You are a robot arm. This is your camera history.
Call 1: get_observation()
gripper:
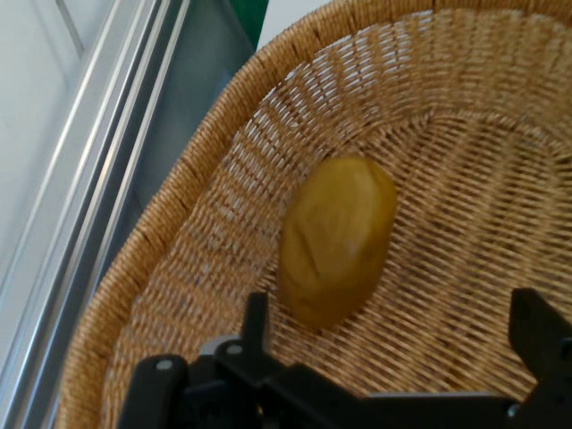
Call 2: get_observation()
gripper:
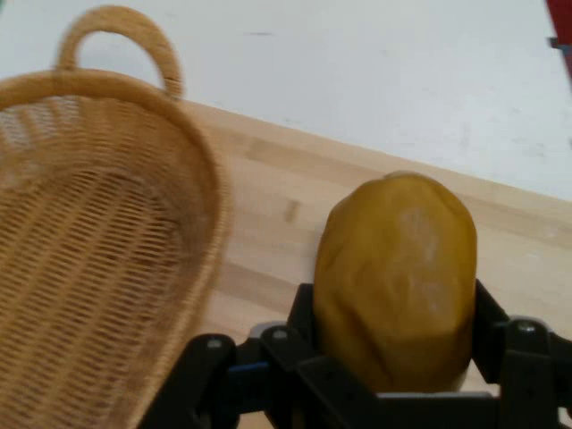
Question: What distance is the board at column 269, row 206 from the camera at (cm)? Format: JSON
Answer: {"result_cm": 45.4}

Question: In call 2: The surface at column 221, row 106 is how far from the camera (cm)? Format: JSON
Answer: {"result_cm": 52.7}

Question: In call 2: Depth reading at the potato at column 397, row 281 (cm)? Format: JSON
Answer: {"result_cm": 14.7}

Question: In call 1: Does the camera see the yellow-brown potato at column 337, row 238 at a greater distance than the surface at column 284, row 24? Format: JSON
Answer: {"result": false}

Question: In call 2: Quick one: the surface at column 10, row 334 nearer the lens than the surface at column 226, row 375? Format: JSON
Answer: {"result": false}

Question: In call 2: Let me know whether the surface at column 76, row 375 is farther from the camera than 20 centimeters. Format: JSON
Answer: {"result": true}

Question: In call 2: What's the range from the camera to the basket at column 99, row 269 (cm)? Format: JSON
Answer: {"result_cm": 40.8}

